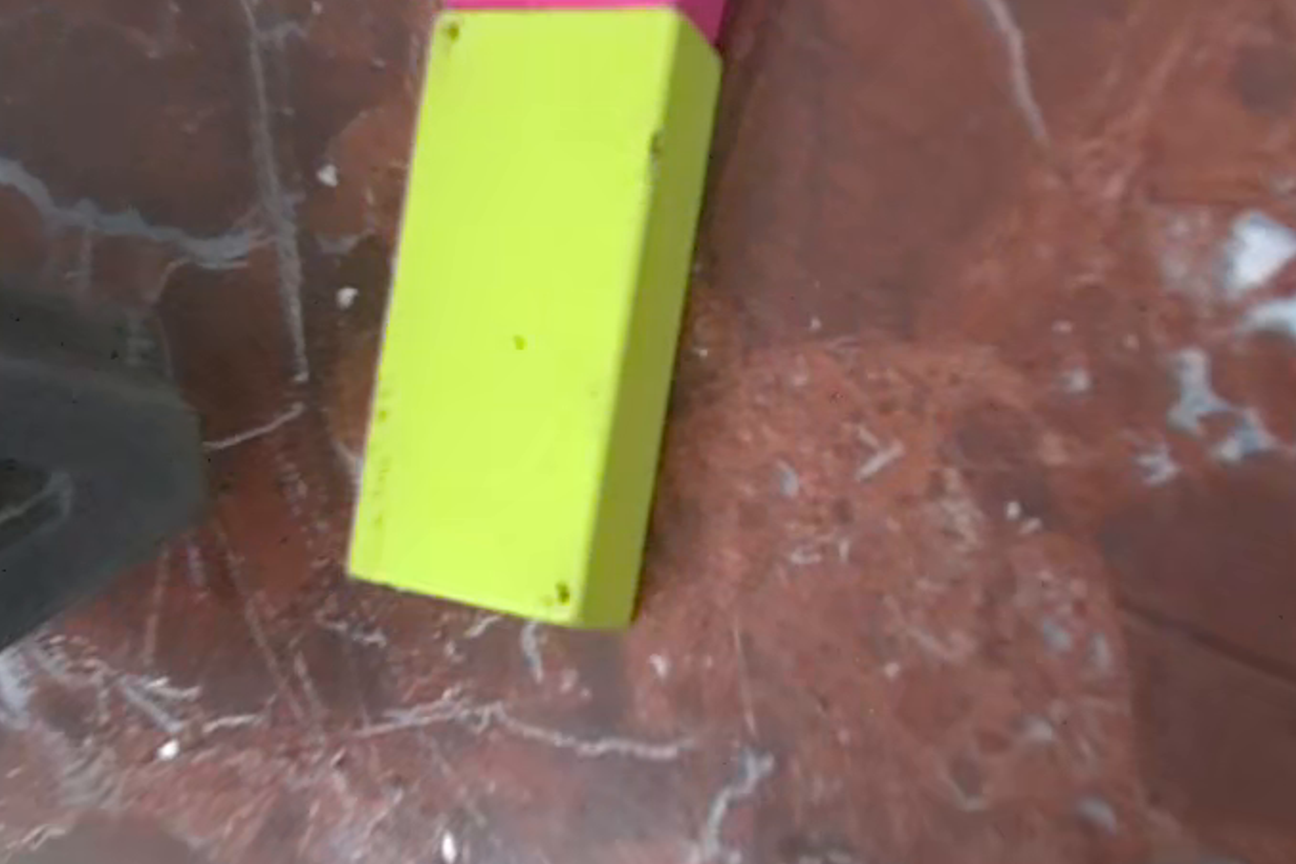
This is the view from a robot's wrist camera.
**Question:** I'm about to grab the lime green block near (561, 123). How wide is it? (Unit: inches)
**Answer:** Something like 1.2 in.

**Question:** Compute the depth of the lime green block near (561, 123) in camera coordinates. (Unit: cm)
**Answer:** Its depth is about 13.5 cm.

